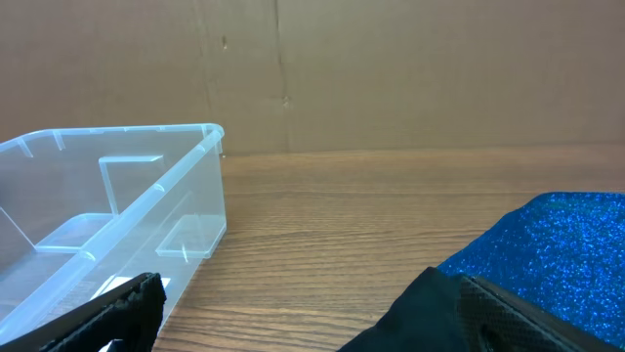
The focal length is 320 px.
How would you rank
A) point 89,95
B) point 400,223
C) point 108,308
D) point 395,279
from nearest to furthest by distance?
point 108,308 < point 395,279 < point 400,223 < point 89,95

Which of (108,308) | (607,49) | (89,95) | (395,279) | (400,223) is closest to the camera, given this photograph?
(108,308)

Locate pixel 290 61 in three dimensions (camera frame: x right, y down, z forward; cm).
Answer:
(-3.5, -20.6, 57.4)

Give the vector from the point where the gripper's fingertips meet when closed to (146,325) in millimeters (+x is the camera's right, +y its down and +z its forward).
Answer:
(-44, 6, -9)

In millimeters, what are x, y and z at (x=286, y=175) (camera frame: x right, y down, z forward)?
(-40, 2, 552)

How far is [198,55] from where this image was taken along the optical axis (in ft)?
1.910

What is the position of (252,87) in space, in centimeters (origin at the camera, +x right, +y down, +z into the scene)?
(-10.8, -16.5, 60.0)

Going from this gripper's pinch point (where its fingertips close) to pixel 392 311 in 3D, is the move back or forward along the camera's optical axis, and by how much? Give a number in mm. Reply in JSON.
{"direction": "forward", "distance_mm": 156}

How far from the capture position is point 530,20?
51.5 centimetres

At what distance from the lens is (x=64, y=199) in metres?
0.441

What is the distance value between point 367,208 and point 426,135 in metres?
0.253

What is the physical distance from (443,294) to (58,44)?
757mm

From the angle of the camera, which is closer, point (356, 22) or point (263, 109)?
point (356, 22)

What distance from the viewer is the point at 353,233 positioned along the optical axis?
39.7 centimetres

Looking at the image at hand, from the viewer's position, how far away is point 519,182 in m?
0.475

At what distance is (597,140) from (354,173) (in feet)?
1.537

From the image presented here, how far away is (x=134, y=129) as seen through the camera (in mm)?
399

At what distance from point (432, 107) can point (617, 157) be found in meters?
0.304

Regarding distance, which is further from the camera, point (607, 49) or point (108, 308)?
point (607, 49)

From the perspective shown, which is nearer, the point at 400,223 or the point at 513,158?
the point at 400,223

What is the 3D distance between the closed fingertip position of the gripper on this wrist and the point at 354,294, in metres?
0.236

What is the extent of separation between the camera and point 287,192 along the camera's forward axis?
50.0cm

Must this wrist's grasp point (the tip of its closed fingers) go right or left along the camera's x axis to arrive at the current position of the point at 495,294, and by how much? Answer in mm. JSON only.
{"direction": "right", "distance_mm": 46}

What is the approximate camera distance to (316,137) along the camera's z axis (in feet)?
2.067

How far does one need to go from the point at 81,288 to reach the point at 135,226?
0.055 meters

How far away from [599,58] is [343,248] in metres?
0.554

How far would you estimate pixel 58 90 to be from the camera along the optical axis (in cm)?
63.3
